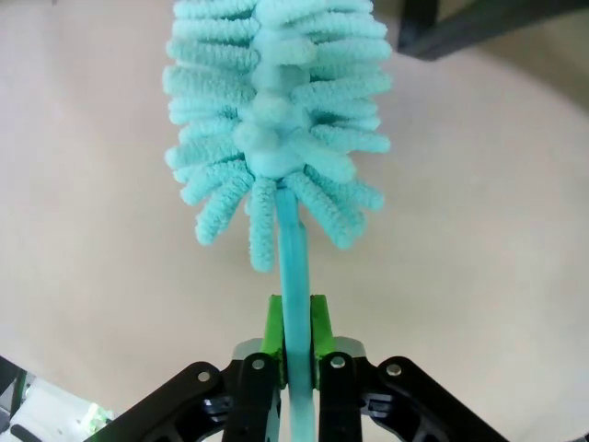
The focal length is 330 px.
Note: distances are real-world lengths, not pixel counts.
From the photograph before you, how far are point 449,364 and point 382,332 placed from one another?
8.4 cm

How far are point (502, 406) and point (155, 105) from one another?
45.7cm

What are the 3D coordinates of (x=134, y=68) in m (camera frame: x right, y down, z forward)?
(-0.111, -0.111, 0.196)

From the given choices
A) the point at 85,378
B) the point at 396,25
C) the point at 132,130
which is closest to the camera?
the point at 396,25

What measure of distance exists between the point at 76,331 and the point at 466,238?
0.368 meters

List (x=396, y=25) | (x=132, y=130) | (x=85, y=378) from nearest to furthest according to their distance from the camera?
(x=396, y=25) → (x=132, y=130) → (x=85, y=378)

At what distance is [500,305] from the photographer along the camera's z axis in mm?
248

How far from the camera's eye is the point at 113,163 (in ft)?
0.721

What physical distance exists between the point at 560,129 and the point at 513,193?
0.070m

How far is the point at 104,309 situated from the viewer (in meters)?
0.266

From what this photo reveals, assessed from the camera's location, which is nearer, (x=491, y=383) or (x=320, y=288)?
(x=320, y=288)

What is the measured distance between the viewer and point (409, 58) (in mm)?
189

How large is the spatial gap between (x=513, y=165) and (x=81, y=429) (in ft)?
2.270

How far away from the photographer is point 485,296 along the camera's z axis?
245 millimetres

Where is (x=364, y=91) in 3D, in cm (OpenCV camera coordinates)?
(2.1, -4.1, 9.3)

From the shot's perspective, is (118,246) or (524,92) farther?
(118,246)

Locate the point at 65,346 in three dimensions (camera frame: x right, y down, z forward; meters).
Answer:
(-0.250, 0.130, 0.289)

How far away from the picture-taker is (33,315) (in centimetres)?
27.8

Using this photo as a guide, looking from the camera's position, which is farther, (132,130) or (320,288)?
(320,288)

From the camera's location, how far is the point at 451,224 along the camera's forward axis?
22.6 centimetres

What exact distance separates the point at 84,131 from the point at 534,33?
1.148 feet

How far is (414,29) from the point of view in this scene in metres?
0.180

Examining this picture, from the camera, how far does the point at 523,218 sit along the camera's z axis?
0.726 ft
